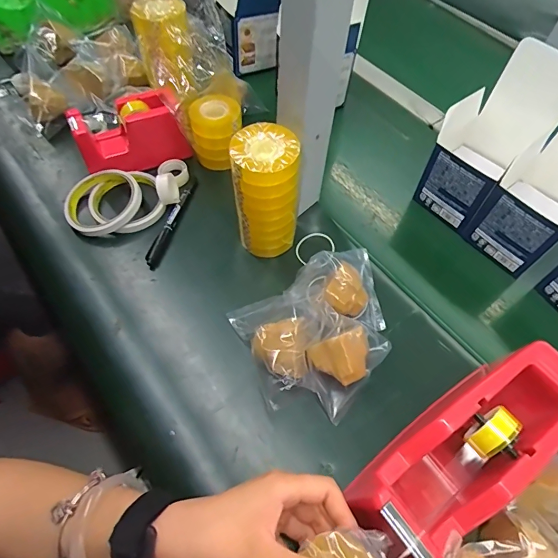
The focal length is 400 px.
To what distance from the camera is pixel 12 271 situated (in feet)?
2.051

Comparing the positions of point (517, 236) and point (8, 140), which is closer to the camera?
point (517, 236)

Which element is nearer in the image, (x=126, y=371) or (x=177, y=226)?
(x=126, y=371)

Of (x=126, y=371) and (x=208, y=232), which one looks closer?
(x=126, y=371)

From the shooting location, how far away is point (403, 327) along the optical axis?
430mm

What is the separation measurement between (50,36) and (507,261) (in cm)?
64.5

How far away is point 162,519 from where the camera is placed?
257 mm

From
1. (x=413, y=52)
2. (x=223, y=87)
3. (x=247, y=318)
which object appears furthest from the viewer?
(x=413, y=52)

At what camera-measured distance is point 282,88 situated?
36.4 centimetres

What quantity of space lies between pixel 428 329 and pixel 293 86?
279 millimetres

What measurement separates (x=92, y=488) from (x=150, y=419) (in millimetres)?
78

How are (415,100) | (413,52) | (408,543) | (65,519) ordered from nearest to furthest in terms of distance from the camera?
(408,543) → (65,519) → (415,100) → (413,52)

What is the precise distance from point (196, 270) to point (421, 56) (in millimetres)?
677

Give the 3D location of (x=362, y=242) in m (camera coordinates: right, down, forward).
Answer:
(0.107, -0.046, 0.508)

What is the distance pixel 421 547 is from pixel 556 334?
1.078 feet

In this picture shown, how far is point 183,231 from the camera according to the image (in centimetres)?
47.7

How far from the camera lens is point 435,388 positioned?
389 mm

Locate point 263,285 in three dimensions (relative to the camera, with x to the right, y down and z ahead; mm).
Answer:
(-17, 7, 449)

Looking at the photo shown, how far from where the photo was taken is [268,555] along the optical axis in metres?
0.240

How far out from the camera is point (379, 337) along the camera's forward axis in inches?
15.94

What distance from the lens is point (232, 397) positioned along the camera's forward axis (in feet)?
1.242

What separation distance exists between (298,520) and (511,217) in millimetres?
363

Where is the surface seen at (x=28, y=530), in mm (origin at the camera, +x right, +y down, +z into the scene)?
(-190, 190, 302)
